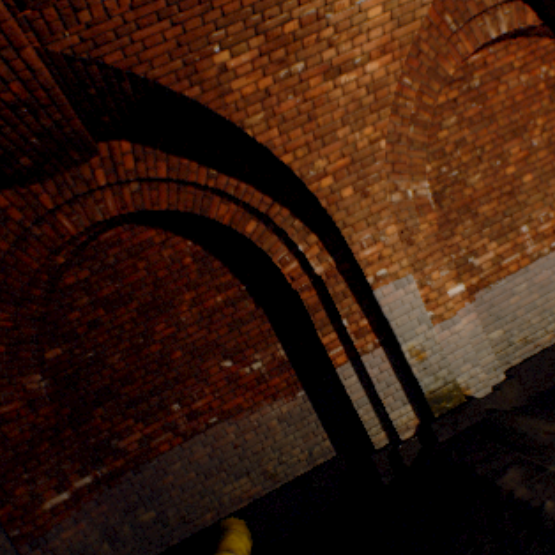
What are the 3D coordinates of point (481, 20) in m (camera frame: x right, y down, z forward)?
(2.34, -2.85, 6.79)

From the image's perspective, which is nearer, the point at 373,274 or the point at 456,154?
the point at 373,274

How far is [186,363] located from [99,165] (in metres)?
2.33

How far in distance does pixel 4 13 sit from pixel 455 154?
201 inches

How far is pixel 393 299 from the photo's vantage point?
607 centimetres

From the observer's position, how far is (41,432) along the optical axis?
6208 mm

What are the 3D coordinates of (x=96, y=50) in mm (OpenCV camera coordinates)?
(-1224, -1513, 4287)

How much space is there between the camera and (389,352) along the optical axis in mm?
6289

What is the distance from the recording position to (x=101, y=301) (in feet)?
21.9

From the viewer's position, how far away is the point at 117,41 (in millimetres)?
4309

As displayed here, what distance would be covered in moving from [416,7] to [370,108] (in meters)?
0.90

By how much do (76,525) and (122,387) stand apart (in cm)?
158

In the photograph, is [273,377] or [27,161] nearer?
[27,161]

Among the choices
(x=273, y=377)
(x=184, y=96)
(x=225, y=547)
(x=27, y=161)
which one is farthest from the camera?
(x=273, y=377)

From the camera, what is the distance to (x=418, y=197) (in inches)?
258

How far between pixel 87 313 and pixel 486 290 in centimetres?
478

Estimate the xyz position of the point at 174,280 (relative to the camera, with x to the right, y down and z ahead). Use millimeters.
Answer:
(-1188, 78, 6799)

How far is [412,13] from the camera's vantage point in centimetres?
537

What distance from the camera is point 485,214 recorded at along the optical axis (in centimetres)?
698

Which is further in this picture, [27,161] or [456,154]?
[456,154]

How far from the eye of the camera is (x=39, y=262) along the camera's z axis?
6079 mm

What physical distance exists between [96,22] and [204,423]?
430 centimetres

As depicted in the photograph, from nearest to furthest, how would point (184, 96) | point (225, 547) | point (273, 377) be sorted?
point (184, 96)
point (225, 547)
point (273, 377)
